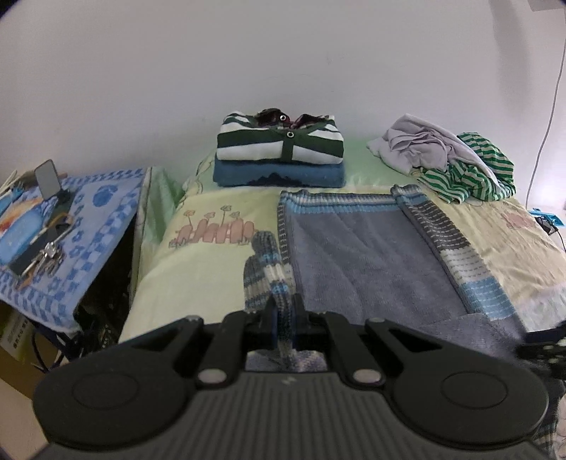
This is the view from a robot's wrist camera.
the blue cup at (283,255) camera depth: Not visible.
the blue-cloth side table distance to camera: 39.5 cm.
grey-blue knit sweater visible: Y.
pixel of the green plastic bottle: No green plastic bottle in this image.
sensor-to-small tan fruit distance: Not in frame.
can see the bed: Y.
